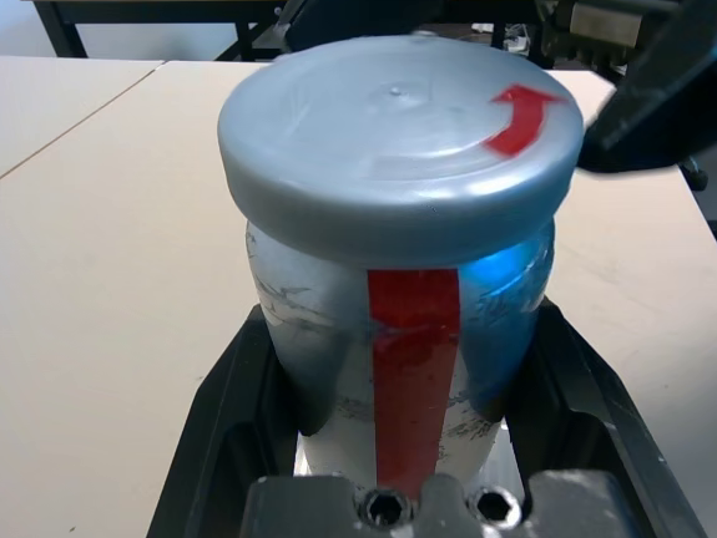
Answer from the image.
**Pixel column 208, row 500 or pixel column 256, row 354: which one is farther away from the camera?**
pixel column 256, row 354

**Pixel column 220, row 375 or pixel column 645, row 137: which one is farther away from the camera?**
pixel column 220, row 375

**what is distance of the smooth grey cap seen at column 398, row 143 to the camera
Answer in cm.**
7

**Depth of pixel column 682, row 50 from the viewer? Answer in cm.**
7

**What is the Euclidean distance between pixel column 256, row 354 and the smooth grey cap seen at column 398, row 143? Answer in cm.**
5

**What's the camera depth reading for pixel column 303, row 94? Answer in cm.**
8

